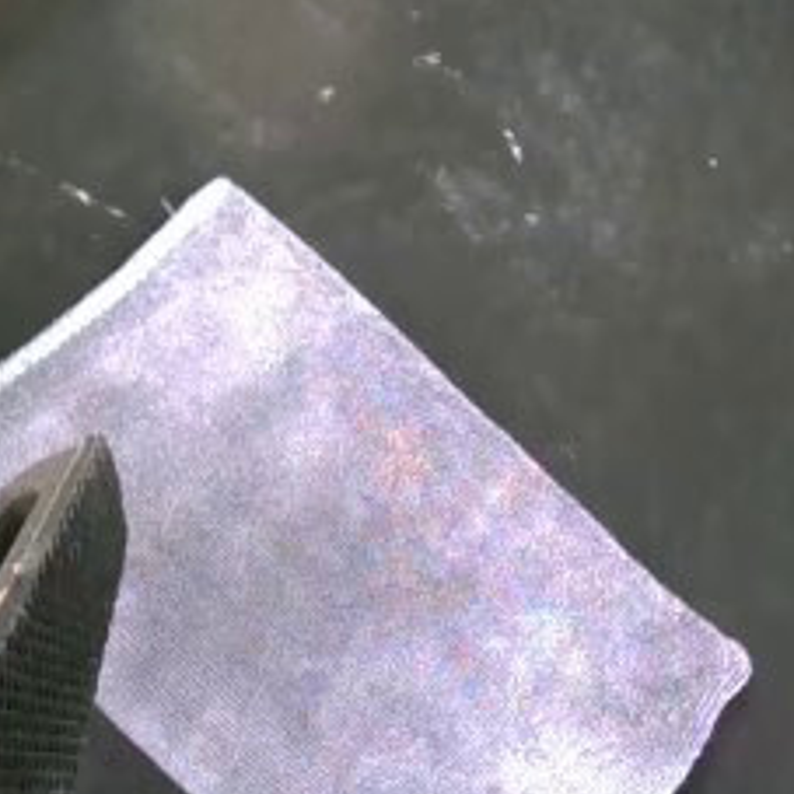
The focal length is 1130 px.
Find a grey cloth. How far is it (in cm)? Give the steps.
Pixel: (417, 680)
Edge pixels: (169, 776), (497, 432)
Size in pixels = √((497 - 169)² + (776 - 432)²) = 475 px
Physical size ≈ 11.2 cm
Depth = focal length · physical size / size in pixels = 1130 · 11.2 / 475 = 26.6 cm
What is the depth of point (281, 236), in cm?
28.5
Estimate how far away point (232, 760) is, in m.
0.24
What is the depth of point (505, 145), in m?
0.33
